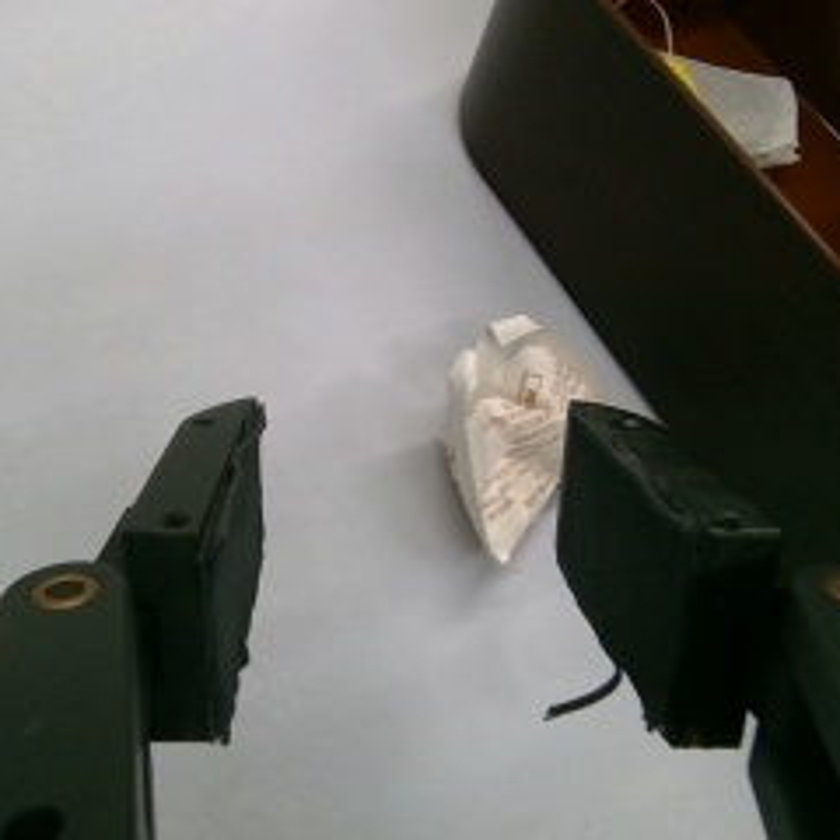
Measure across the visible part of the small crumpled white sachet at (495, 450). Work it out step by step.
Real size ~ 4.4 cm
Edge pixels: (471, 519), (539, 328)
Size in pixels = sqrt((539 - 471)**2 + (519 - 328)**2) = 203 px
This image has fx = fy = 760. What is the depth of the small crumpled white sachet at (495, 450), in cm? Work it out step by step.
Distance from the camera = focal length * real size / size in pixels = 760 * 4.4 / 203 = 16.5 cm
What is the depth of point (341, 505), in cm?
16.6
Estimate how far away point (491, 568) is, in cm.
16.6
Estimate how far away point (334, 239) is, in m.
0.197
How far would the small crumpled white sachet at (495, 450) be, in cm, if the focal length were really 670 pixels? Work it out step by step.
Distance from the camera = focal length * real size / size in pixels = 670 * 4.4 / 203 = 14.5 cm
